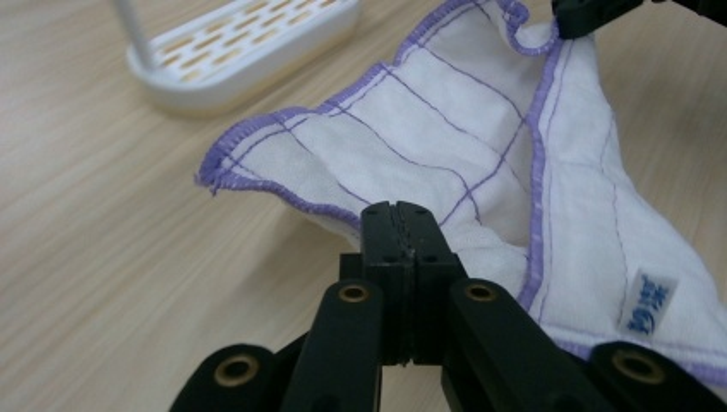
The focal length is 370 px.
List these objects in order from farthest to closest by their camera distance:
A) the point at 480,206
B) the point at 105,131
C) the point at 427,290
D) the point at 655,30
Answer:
the point at 655,30
the point at 105,131
the point at 480,206
the point at 427,290

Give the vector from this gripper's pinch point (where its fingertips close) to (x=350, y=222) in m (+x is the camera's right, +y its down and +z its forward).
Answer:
(-0.015, -0.001, 0.042)

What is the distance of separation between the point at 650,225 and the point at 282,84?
0.215 metres

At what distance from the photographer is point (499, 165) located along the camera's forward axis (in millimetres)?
203

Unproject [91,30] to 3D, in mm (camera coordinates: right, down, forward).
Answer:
(-181, -117, 245)

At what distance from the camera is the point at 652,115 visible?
0.280 meters

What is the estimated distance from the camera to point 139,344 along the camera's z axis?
6.21 inches

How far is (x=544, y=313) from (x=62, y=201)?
221 mm

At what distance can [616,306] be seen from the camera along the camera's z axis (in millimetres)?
122

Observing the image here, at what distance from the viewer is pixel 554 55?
0.667 feet

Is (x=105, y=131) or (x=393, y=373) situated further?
(x=105, y=131)

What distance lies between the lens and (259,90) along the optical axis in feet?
0.773

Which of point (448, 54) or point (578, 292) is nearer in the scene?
point (578, 292)

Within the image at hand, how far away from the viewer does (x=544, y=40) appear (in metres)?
0.211

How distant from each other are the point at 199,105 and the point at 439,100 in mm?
139

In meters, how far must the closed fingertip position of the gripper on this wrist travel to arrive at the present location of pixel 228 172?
0.075

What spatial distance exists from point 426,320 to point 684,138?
11.96 inches

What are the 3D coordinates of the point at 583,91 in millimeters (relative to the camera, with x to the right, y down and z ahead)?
(117, -61, 196)

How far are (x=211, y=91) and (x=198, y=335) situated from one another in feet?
0.426

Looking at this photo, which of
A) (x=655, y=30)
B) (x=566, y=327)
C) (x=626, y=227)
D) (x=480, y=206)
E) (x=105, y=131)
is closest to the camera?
(x=566, y=327)

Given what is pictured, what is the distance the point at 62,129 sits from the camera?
205 millimetres

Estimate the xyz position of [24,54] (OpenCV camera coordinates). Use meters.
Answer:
(-0.208, -0.093, 0.227)

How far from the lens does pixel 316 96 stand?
0.243m

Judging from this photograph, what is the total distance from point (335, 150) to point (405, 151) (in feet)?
0.140

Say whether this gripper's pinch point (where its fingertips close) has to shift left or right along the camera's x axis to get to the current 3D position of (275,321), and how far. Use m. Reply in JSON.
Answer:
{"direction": "left", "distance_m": 0.050}

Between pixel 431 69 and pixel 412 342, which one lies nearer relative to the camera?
pixel 412 342

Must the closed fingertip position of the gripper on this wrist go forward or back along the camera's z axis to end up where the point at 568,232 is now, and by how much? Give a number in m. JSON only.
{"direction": "forward", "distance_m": 0.030}
